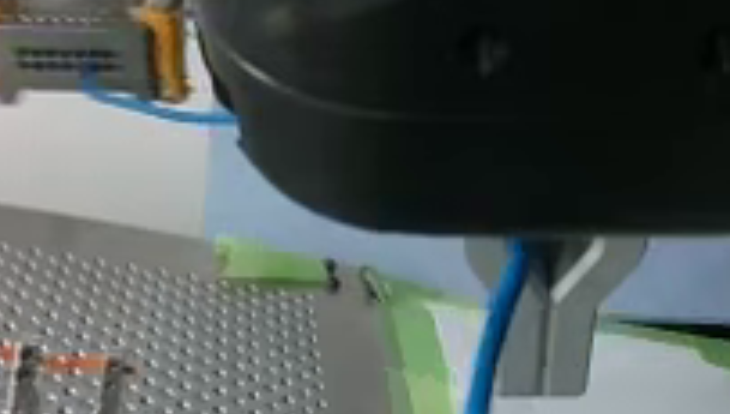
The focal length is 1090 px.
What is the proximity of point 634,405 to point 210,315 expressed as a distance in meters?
0.307

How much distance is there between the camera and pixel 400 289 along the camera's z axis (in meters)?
0.831

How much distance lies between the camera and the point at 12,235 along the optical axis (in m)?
0.761

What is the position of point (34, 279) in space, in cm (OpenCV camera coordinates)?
(-20.9, 4.7, 71.6)

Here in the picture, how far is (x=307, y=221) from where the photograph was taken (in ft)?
3.031

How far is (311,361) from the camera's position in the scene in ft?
2.295

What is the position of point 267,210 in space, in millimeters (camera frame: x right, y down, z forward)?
(-82, 4, 938)

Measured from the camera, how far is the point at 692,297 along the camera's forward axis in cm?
92.7

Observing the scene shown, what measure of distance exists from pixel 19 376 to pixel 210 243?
491mm

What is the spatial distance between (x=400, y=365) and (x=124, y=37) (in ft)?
1.408

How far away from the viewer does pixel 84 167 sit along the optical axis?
50.24 inches

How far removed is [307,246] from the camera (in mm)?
890

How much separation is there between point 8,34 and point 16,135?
969mm

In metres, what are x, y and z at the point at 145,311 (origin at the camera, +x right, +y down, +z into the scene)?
(-0.139, 0.067, 0.709)

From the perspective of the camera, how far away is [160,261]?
77.8 cm

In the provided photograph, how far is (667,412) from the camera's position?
2.534 feet
